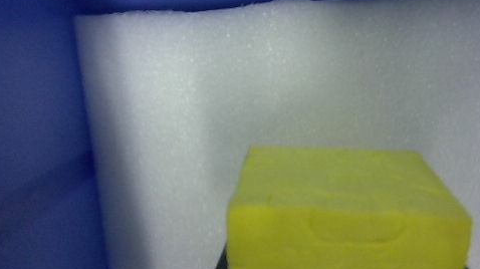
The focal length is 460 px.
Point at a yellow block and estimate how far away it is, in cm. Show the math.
Position in the image: (346, 241)
Edge pixels: (227, 238), (470, 238)
Size in pixels = 470 - 227 = 243 px
Actual size: about 6.6 cm
Depth = focal length * actual size / size in pixels = 460 * 6.6 / 243 = 12.5 cm
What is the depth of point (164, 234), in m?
0.188
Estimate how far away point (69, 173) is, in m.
0.167
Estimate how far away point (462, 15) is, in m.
0.181
